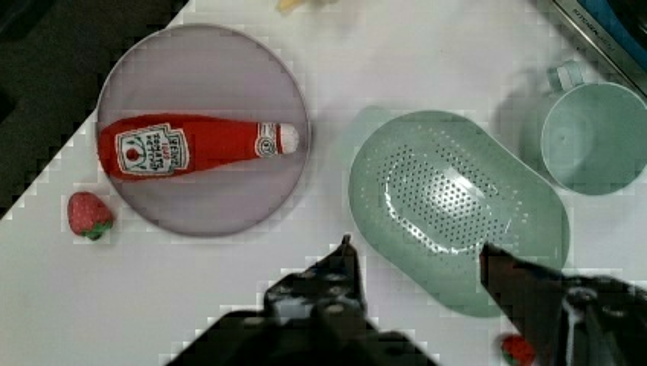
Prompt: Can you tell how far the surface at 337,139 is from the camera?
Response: approx. 577 mm

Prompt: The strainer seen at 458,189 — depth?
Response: approx. 548 mm

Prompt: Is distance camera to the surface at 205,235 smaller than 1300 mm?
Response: yes

